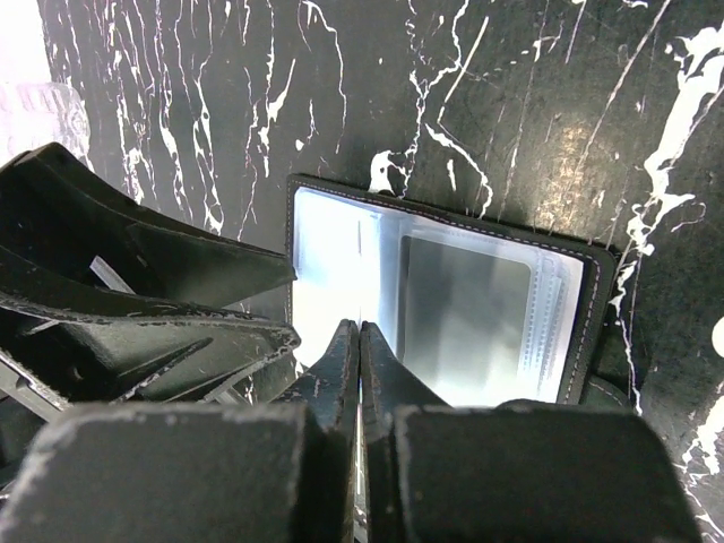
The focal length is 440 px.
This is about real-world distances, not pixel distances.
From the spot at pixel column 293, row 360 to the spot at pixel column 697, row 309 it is 21 centimeters.
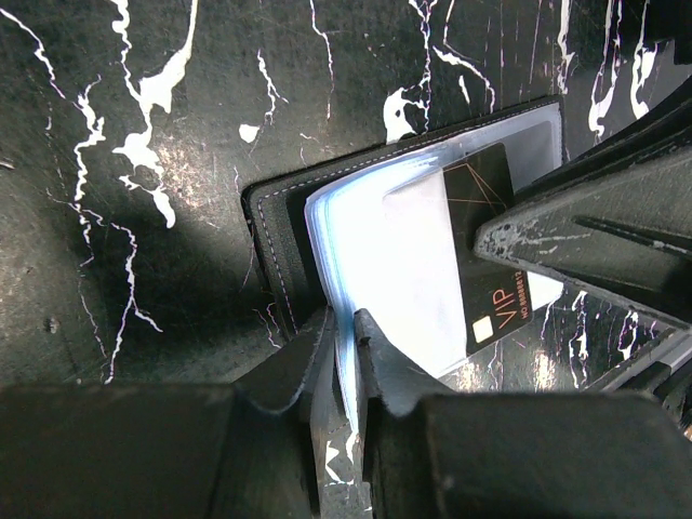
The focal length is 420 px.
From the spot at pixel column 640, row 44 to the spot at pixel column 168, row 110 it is 24 centimeters.
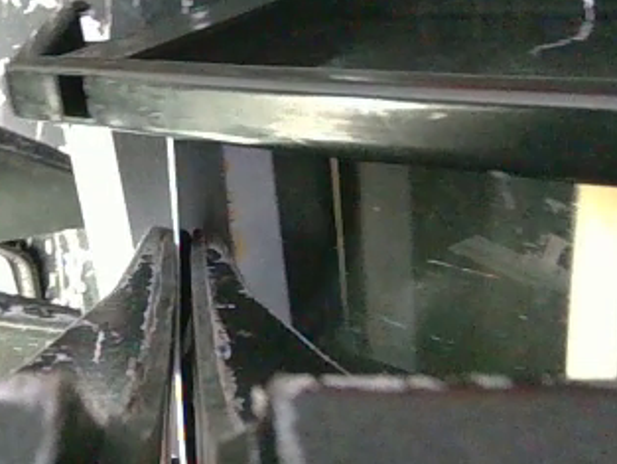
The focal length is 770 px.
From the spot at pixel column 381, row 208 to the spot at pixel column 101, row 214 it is 7 centimeters.
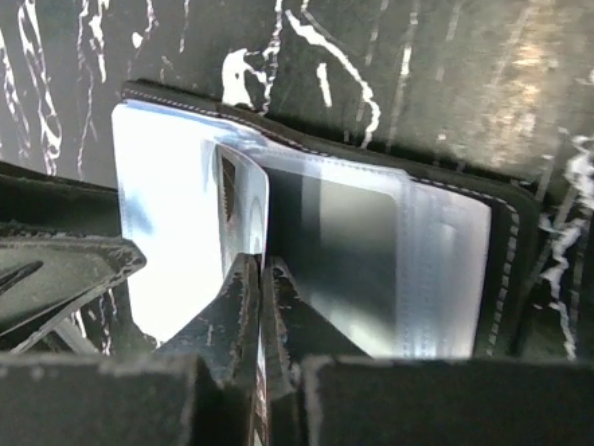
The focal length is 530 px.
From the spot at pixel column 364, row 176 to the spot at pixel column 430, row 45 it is 3 centimeters.
